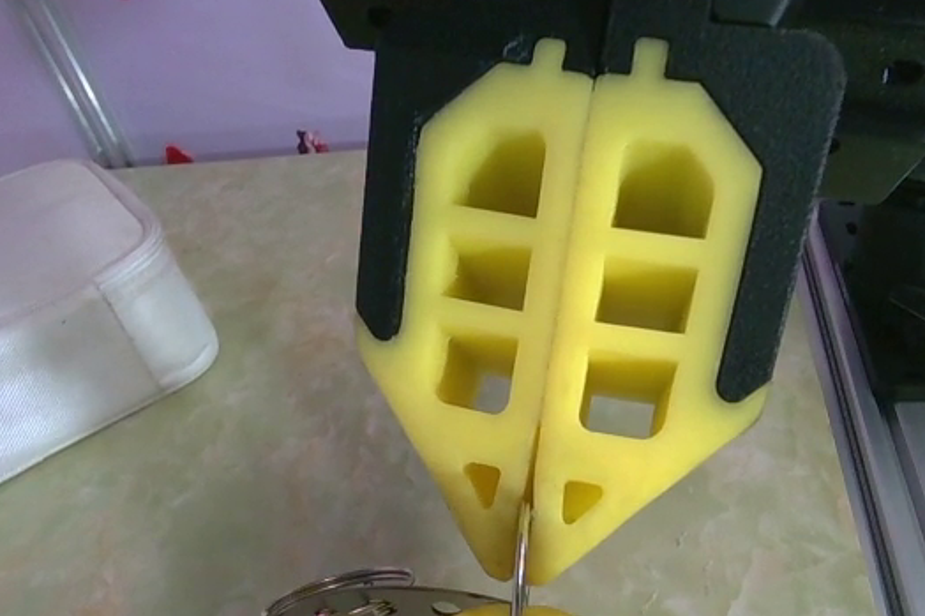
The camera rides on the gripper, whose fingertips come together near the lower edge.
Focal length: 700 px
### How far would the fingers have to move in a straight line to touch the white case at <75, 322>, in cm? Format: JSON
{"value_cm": 38.5}

